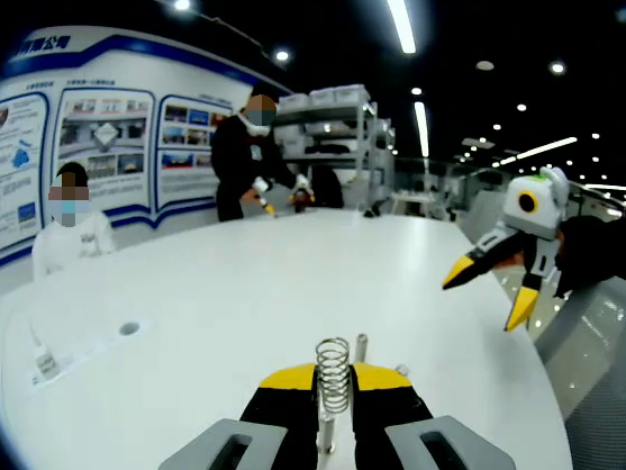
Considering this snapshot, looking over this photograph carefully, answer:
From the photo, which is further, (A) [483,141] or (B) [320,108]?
(A) [483,141]

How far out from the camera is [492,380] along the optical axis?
183 millimetres

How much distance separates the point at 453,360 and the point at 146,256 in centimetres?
81.9

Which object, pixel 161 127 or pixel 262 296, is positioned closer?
pixel 262 296

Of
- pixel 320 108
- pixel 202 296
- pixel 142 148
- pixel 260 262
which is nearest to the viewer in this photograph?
pixel 202 296

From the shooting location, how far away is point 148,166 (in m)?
1.677

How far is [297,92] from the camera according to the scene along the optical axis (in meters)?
3.562

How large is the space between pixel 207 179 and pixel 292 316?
236.5 cm

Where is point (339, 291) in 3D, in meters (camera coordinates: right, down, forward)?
(0.051, 0.108, 0.444)

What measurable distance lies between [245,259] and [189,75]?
7.543ft

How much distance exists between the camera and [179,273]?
0.509 m

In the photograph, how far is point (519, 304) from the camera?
0.158 meters

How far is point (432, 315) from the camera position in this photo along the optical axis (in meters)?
0.347

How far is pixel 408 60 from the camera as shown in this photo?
2538 millimetres

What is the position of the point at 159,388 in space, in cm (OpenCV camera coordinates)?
(-17.5, 16.3, 18.2)

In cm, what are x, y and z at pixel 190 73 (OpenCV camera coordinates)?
(-125.7, -164.8, 177.4)

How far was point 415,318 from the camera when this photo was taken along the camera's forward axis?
1.122 ft

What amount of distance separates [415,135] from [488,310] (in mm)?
5936

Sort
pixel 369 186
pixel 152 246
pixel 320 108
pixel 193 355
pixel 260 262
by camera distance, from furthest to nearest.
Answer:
pixel 369 186, pixel 320 108, pixel 152 246, pixel 260 262, pixel 193 355

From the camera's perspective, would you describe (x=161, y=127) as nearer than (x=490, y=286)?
No

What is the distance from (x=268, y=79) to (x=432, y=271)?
339.1cm

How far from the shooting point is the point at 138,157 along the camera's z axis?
5.139ft

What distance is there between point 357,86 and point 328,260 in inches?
88.63
